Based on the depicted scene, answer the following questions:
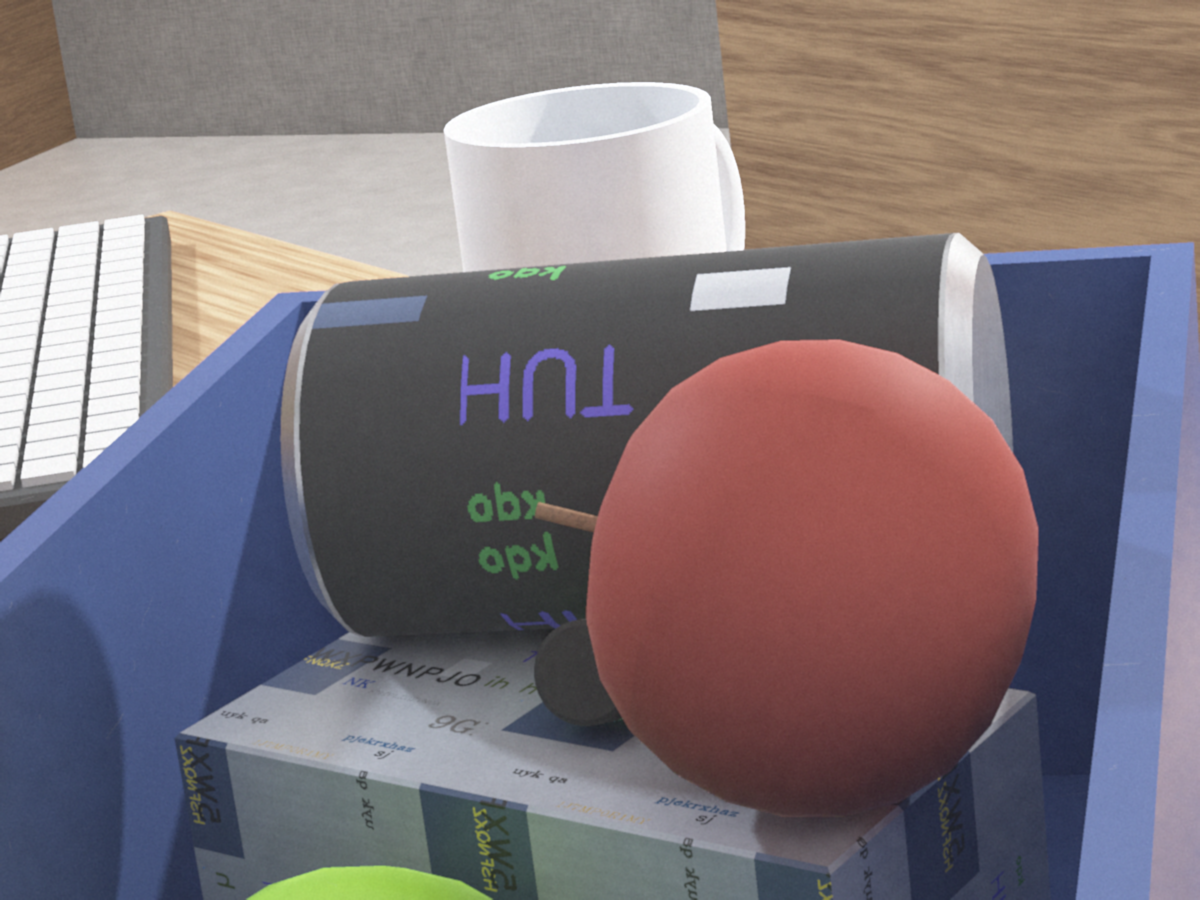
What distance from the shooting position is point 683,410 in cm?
41.3

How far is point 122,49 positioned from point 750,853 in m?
4.730

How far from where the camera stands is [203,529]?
554 millimetres

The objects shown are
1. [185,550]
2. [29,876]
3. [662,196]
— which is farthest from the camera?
[662,196]

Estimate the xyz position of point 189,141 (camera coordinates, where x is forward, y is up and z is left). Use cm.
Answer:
(497.1, 54.8, 72.9)

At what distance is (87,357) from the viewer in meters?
0.990

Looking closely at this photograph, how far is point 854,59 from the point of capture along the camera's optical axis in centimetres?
135.5

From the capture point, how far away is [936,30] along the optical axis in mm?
1302

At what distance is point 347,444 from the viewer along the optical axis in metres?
0.486

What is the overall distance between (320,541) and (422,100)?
434.2cm

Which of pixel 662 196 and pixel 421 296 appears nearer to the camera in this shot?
pixel 421 296

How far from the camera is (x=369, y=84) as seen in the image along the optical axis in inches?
189.58

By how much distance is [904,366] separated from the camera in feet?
1.370

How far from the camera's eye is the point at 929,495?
398 mm

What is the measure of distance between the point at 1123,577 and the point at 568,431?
0.107 metres

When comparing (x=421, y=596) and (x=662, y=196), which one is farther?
(x=662, y=196)

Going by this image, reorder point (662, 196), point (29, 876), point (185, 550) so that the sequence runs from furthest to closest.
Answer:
1. point (662, 196)
2. point (185, 550)
3. point (29, 876)

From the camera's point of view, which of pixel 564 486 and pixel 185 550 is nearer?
pixel 564 486

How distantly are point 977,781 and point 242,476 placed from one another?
7.43 inches

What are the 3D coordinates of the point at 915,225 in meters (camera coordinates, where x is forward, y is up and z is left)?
(1.353, 0.108, -0.152)

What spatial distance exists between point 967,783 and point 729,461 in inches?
3.25

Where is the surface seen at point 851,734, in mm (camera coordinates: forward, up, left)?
(399, -41, -36)

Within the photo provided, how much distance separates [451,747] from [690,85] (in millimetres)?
4141
